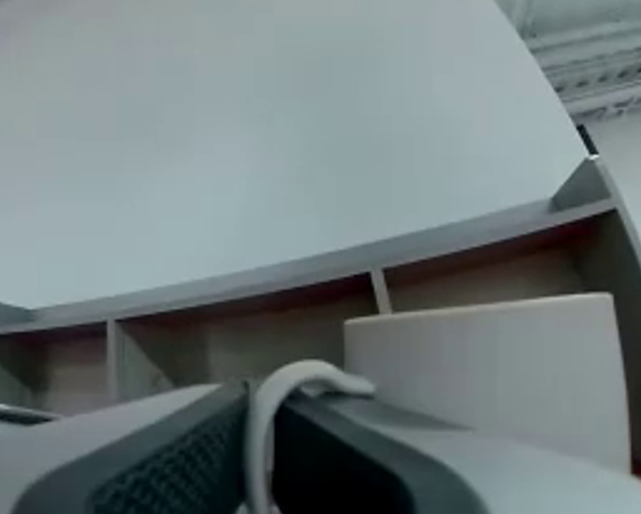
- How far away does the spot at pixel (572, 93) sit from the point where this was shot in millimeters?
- 2801 mm
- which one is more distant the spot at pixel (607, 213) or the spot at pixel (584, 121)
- The spot at pixel (584, 121)
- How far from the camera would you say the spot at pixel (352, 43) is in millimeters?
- 595 mm
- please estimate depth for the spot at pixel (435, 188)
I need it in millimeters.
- 503 mm
